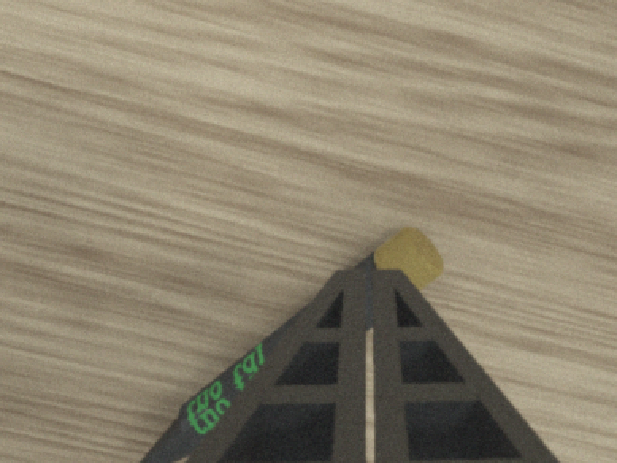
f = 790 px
**Question:** Let me check the distance from point (276,97) to the marker near (224,389). Report lengths in centimetres.
**Answer:** 6.8

**Question:** Distance of the marker near (224,389) from the lens, in centimetres?
**Answer:** 18.2

**Question:** Q: distance between point (29,289) and point (91,251), in centimetres?
**Answer:** 1.9

**Question:** Give me the range from the camera to point (543,335). Report lengths in centimetres.
**Answer:** 18.1

**Question:** Less than 30 cm from the camera: is that where point (91,251) is? (yes/no)
**Answer:** Yes.

**Question:** What's the distance from my viewpoint to point (29,289), in centimetres?
**Answer:** 18.5

**Question:** Under 10 cm from the camera, point (184,211)? (yes/no)
**Answer:** No.

**Question:** Taking depth into account, what's the distance between point (184,211) and point (543,335), in centimetres?
**Answer:** 8.6

